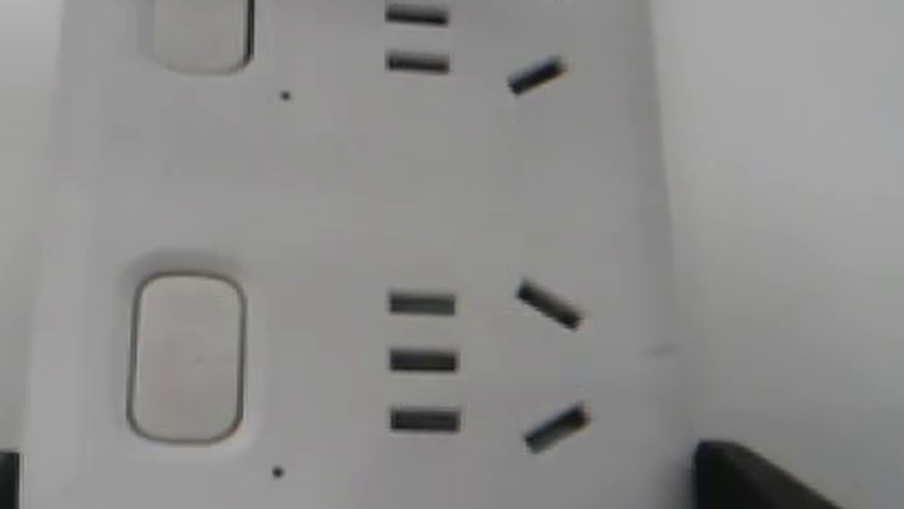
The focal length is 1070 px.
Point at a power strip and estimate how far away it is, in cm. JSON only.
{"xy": [357, 436], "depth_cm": 10.8}
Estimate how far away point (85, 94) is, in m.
0.116
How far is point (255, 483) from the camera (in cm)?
10.5
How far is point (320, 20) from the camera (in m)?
0.122
